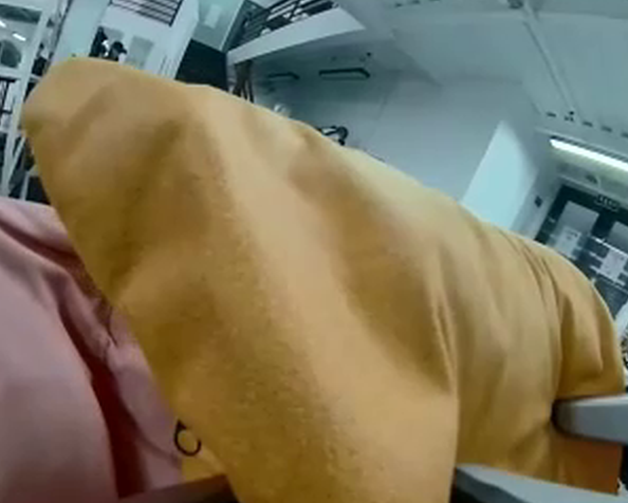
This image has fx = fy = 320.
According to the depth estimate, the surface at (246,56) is 5.83 m from the camera.
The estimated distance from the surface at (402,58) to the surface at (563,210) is 3.37 m.
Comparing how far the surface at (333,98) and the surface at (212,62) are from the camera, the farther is the surface at (212,62).
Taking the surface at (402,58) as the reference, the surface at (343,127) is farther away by 0.69 m.
